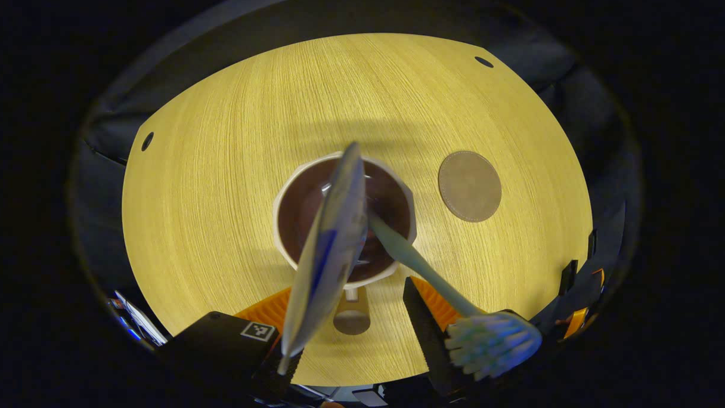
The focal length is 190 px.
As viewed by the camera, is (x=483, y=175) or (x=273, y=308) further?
(x=483, y=175)

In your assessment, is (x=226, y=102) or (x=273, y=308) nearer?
(x=273, y=308)

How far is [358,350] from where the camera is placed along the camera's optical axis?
21.4cm

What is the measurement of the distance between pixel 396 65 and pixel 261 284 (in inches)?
20.11

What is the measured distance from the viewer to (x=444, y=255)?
0.242m

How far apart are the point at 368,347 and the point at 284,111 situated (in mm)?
452

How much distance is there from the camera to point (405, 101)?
0.274m

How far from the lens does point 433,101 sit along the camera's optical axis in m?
0.277

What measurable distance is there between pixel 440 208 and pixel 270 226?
23.7 cm

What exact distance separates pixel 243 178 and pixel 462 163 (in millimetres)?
336

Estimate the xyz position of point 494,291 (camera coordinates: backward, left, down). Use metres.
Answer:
(-0.242, -0.234, 0.175)

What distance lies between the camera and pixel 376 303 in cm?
22.8

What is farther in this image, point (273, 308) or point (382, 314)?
point (382, 314)

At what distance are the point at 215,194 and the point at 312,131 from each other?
19.2cm

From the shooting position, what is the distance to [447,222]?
0.249 m

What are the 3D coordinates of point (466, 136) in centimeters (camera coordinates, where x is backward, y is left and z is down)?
(-27.0, -17.6, -13.0)

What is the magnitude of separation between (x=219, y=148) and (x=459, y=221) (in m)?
0.415

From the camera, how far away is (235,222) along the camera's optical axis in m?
0.235

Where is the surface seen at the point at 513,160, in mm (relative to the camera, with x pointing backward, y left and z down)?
(-276, -292, -99)

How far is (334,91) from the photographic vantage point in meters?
0.272

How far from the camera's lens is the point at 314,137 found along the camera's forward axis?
0.255 meters
